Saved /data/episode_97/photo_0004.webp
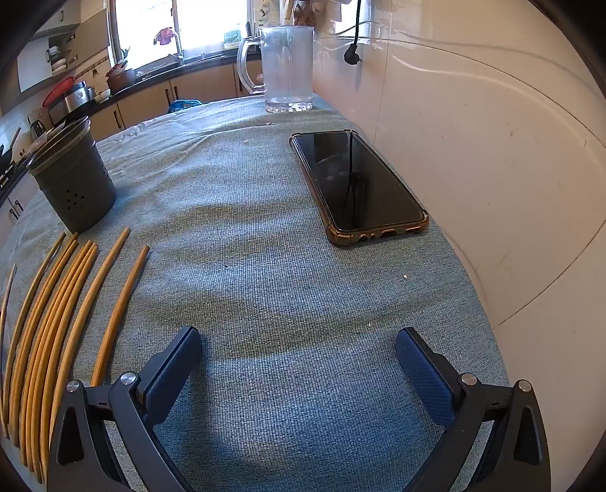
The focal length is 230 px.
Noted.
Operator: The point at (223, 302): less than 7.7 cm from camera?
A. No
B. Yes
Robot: A.
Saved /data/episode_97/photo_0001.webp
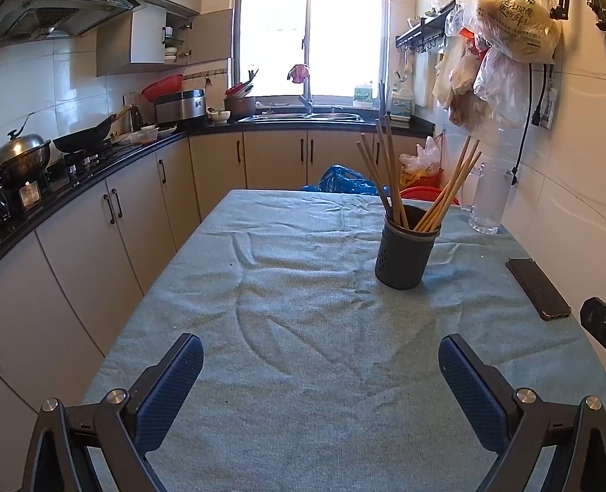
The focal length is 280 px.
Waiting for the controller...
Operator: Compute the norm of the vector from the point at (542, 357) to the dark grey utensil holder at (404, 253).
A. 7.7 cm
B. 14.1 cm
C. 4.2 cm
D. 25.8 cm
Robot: D.
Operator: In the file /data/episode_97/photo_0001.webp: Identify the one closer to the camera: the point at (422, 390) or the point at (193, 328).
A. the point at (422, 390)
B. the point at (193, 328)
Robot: A.
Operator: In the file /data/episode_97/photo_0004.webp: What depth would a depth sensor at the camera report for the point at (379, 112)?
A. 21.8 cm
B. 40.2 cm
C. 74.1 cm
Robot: B.
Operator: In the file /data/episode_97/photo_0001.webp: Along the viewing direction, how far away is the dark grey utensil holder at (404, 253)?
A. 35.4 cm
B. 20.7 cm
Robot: A.
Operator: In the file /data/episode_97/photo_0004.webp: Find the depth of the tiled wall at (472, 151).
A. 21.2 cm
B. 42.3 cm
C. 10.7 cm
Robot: A.
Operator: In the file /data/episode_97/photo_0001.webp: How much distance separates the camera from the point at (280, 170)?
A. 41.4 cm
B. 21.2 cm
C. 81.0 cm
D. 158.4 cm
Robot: D.
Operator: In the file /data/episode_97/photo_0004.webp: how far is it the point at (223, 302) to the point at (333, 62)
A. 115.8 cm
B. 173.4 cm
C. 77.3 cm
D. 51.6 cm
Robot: C.
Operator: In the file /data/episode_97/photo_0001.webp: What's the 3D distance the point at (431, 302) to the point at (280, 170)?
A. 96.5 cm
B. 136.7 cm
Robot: B.
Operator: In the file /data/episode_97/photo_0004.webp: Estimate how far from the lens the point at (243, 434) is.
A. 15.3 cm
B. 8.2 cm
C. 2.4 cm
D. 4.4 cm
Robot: B.
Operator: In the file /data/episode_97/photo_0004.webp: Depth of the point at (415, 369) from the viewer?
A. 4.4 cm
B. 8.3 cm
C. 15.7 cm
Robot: B.
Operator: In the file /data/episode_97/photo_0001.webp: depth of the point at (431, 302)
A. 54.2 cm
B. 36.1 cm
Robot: B.
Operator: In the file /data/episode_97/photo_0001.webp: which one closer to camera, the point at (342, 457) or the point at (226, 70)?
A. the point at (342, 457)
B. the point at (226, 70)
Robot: A.
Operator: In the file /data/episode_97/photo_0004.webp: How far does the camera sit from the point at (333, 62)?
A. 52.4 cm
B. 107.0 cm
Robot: A.
